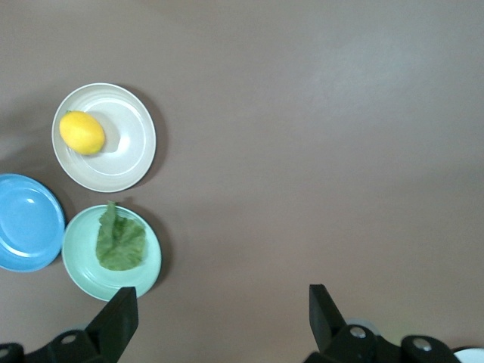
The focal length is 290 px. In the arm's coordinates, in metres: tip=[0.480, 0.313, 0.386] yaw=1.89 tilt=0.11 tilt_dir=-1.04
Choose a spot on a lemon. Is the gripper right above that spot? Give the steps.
Lemon: at (82, 133)
Going straight down, the gripper lands at: (257, 186)
Error right in the image ≈ -0.294 m
Error up in the image ≈ 0.100 m
Image right, in the arm's axes = (cos(yaw), sin(yaw)) = (cos(1.89), sin(1.89)) = (-0.314, 0.949)
Image up, in the arm's axes = (-sin(yaw), cos(yaw)) = (-0.949, -0.314)
Move = error right * image right + error up * image up = -0.294 * (-0.314, 0.949) + 0.100 * (-0.949, -0.314) = (-0.003, -0.310) m
Target = tip + move = (0.480, 0.313) + (-0.003, -0.310) = (0.477, 0.003) m
Length of the move = sqrt((-0.003)^2 + (-0.310)^2) = 0.310 m
Lined up (within 0.02 m)? 0.310 >= 0.02, so no
